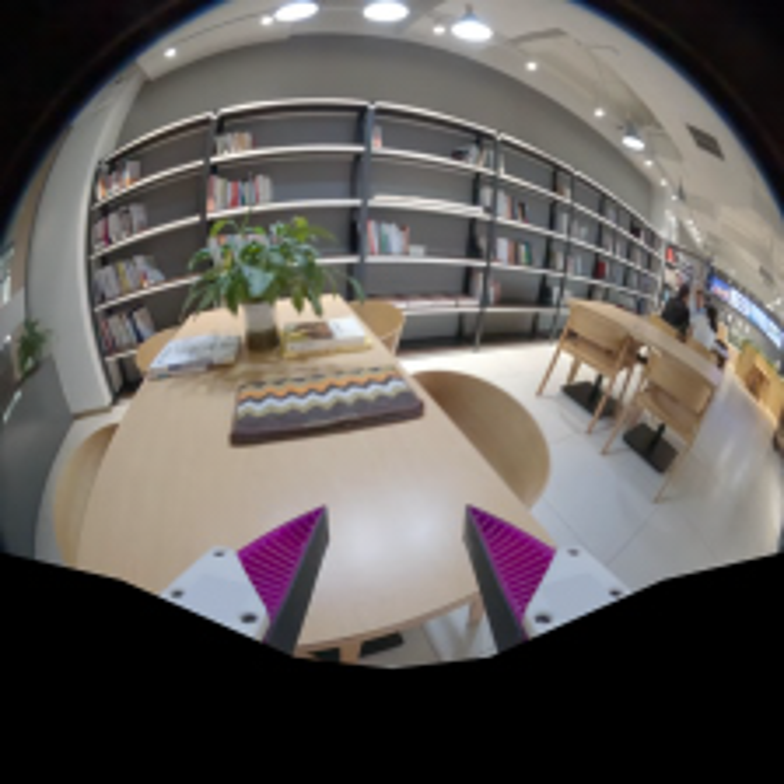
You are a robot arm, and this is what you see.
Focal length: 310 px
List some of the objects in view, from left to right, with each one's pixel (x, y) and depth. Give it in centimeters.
wooden chair: [145, 355], 83.0 cm
striped zigzag cushion: [313, 400], 56.9 cm
book: [330, 334], 78.9 cm
wooden chair: [383, 320], 126.3 cm
bookshelf: [481, 236], 234.9 cm
wooden chair: [509, 439], 61.3 cm
wooden chair: [593, 341], 163.0 cm

